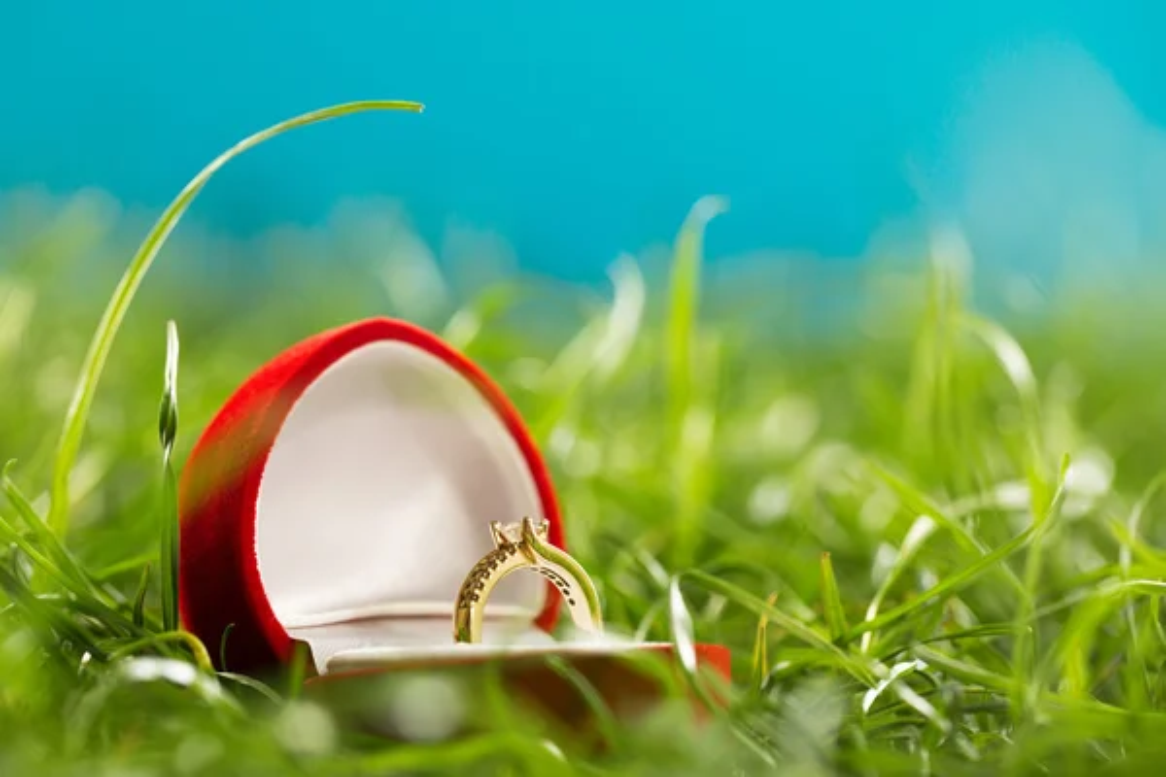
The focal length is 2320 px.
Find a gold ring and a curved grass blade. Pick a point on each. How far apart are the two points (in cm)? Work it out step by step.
Gold ring: at (517, 558), depth ≈ 28.8 cm
Curved grass blade: at (131, 286), depth ≈ 27.4 cm
Gap across the image ≈ 5.6 cm
Depth gap = 28.8 - 27.4 = 1.4 cm
Distance = √(gap across the image² + depth gap²) = √(5.6² + 1.4²) = 5.8 cm
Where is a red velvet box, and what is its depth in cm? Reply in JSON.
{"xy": [370, 513], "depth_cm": 30.2}
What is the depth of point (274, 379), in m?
0.282
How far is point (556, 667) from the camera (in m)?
0.245
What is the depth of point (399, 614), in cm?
29.7
